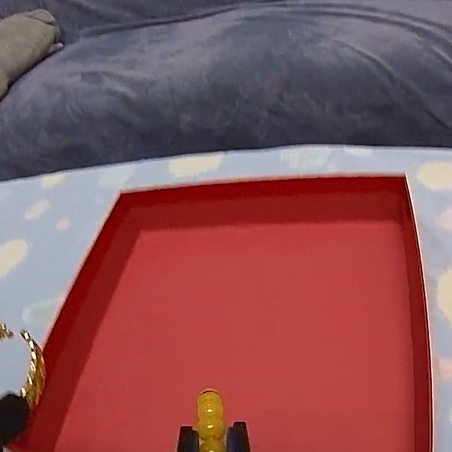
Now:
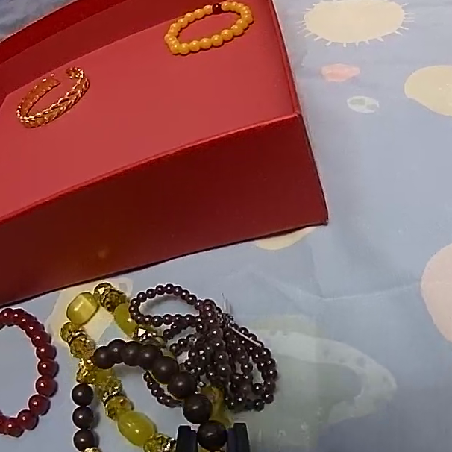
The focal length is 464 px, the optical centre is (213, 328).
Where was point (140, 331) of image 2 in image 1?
out of view
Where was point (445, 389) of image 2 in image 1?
out of view
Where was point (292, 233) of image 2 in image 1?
out of view
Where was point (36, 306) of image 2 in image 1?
out of view
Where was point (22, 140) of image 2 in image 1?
[170, 304]
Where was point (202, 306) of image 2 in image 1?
out of view
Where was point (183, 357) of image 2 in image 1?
out of view
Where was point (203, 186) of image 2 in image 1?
out of view
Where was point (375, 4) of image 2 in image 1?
out of view
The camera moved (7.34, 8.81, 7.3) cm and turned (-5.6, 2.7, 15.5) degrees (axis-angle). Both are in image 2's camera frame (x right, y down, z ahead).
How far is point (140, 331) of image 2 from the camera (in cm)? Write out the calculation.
Match in image 1: out of view, so can't triangulate
Depth by eye ≈ 16.4 cm
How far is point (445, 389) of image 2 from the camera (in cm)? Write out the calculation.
Match in image 1: out of view, so can't triangulate
Depth by eye ≈ 12.2 cm
